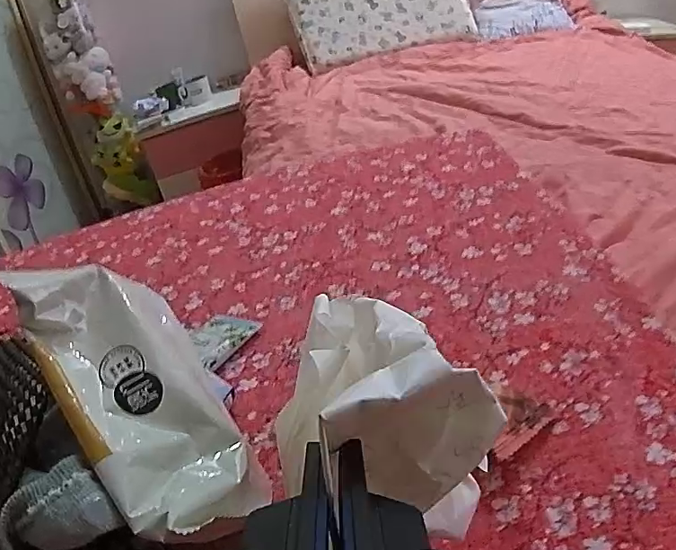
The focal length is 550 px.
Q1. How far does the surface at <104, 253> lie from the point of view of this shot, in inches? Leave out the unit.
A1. 17.3

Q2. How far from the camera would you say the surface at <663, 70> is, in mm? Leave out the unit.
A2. 1368

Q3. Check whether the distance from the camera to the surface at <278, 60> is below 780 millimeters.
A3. No.

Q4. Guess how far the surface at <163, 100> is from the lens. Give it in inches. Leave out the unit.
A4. 78.2

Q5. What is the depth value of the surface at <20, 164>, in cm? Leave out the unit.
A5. 178.1

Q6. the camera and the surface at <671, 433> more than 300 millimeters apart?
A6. No.

